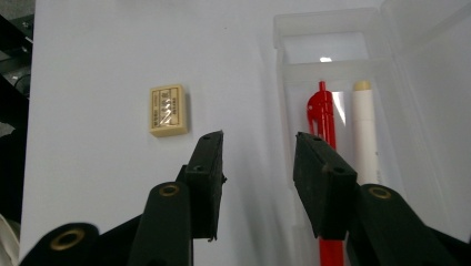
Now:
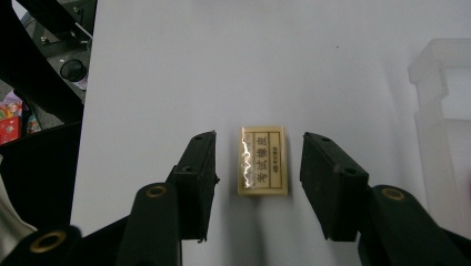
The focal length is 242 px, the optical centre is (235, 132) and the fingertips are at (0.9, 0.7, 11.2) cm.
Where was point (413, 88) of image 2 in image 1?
[276, 51]
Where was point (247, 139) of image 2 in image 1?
[154, 95]
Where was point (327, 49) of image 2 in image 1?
[218, 30]
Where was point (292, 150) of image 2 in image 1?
[193, 102]
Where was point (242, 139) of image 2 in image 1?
[151, 95]
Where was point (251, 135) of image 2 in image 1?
[157, 93]
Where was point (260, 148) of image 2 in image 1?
[163, 99]
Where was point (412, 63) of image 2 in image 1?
[274, 34]
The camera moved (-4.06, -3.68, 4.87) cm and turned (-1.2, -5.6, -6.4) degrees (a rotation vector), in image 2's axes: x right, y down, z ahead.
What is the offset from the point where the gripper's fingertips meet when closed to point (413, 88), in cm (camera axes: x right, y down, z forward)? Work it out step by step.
Match in image 1: (276, 51)
Lens distortion: small
Without the rotation = (276, 51) rotated by (1.2, 5.6, 6.4) degrees = (311, 50)
Parallax in x = 311 - 413 = -102 px
Pixels from centre = 311 - 235 = 76 px
Depth = (focal length * move right - pixels from centre * move ahead) / parallax = (242 * (-4.06) - 76 * 4.87) / (-102) = (-982.52 - 370.12) / (-102) = -1352.64 / (-102) = 13.3 cm
Right of the camera = (x - centre x) * depth / focal length = (413 - 235) * 13.3 / 242 = 9.8 cm
Down from the camera = (y - centre y) * depth / focal length = (88 - 132) * 13.3 / 242 = -2.4 cm
From the fingertips = (right, down, depth) - fingertips = (9.8, -2.4, 13.3) - (0.9, 0.7, 11.2) = (8.9, -3.1, 2.1) cm
If I closed now, would that point be between the fingertips? no
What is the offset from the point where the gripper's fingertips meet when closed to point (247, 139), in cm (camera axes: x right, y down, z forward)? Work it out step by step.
Match in image 1: (154, 95)
Lens distortion: small
Without the rotation = (154, 95) rotated by (1.2, 5.6, 6.4) degrees = (184, 84)
Parallax in x = 184 - 247 = -63 px
Pixels from centre = 184 - 235 = -51 px
Depth = (focal length * move right - pixels from centre * move ahead) / parallax = (242 * (-4.06) - (-51) * 4.87) / (-63) = (-982.52 - (-248.37)) / (-63) = -734.15 / (-63) = 11.7 cm
Right of the camera = (x - centre x) * depth / focal length = (247 - 235) * 11.7 / 242 = 0.6 cm
Down from the camera = (y - centre y) * depth / focal length = (139 - 132) * 11.7 / 242 = 0.3 cm
From the fingertips = (right, down, depth) - fingertips = (0.6, 0.3, 11.7) - (0.9, 0.7, 11.2) = (-0.3, -0.4, 0.5) cm
If I closed now, would that point be between the fingertips? maybe
